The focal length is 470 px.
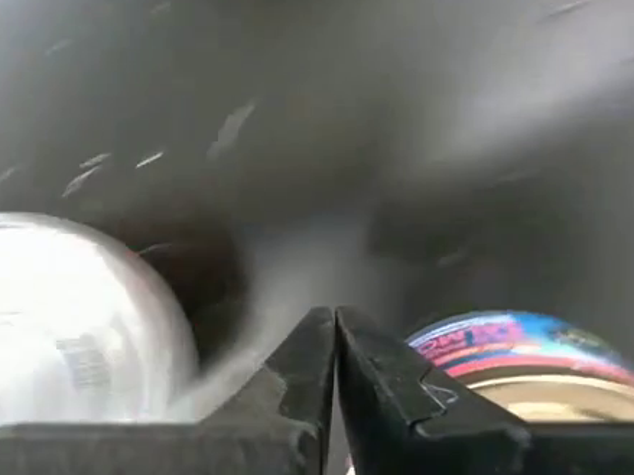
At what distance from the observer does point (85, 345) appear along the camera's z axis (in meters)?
0.117

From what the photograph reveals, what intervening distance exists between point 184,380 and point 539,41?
131 mm

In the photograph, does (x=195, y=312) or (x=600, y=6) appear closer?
(x=600, y=6)

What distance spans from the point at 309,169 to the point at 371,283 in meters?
0.037

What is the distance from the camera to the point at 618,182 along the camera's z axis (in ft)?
0.393

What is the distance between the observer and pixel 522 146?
0.396ft

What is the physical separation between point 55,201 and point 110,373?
5.8 centimetres

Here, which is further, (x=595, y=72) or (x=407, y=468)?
(x=595, y=72)

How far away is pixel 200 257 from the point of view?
138 millimetres

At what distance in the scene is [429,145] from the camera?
0.123 meters

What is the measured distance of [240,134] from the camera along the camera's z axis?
0.129 metres

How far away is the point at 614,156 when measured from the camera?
0.119 metres

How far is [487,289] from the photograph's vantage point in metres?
0.130

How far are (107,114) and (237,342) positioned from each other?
7.8cm

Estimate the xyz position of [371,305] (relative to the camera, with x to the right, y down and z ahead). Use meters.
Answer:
(0.016, 0.020, 0.135)

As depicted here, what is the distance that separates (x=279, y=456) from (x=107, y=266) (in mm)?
105

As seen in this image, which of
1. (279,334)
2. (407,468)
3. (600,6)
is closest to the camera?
(407,468)

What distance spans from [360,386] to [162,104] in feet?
0.310

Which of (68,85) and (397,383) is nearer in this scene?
(397,383)

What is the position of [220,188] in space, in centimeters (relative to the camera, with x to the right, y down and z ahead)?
(-2.8, -1.4, 13.3)

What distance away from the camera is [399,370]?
0.073m

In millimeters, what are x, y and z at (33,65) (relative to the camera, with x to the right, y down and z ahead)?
(-83, -50, 132)

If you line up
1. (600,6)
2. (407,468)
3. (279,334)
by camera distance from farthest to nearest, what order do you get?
(279,334), (600,6), (407,468)
